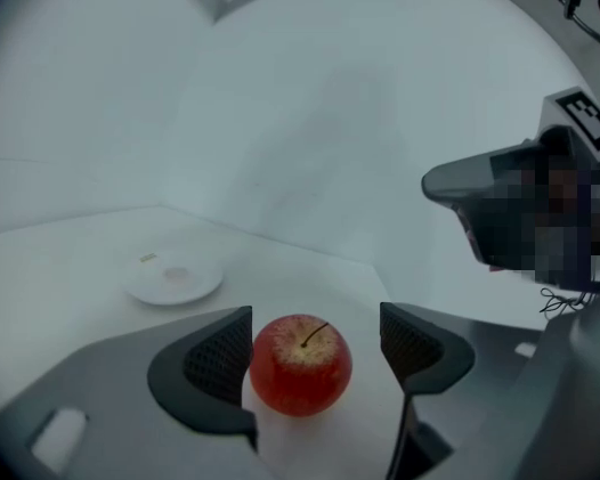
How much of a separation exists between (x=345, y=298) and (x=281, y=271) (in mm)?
140

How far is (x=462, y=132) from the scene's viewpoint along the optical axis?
1.137ft

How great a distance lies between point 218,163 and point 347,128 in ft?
1.362

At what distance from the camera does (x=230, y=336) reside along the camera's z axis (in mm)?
69

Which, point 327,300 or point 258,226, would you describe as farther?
point 258,226

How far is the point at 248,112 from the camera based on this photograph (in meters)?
0.455

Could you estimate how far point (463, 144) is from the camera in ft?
1.166

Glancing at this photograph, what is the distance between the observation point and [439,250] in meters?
0.451

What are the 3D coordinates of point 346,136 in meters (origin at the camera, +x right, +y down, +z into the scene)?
(0.126, -0.297, 0.427)

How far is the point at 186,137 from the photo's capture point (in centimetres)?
50.7

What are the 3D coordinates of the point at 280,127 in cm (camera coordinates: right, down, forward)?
(-6.7, -33.2, 45.2)

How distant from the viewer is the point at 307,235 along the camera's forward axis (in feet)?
1.676

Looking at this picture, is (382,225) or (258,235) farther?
(258,235)

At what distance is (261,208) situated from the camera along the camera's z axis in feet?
1.693

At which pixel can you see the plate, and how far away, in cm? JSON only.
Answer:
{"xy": [172, 279], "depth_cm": 23.7}

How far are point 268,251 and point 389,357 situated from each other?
15.52 inches

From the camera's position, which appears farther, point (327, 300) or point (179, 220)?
point (179, 220)

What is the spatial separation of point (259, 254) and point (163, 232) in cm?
26.1

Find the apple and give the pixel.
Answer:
(301,364)
